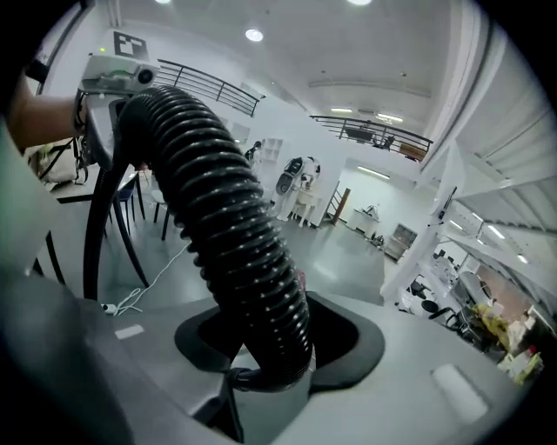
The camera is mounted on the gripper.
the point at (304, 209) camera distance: 3.15 meters
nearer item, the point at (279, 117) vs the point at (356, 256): the point at (356, 256)
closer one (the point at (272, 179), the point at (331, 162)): the point at (331, 162)
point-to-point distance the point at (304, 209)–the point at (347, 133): 3.60 meters
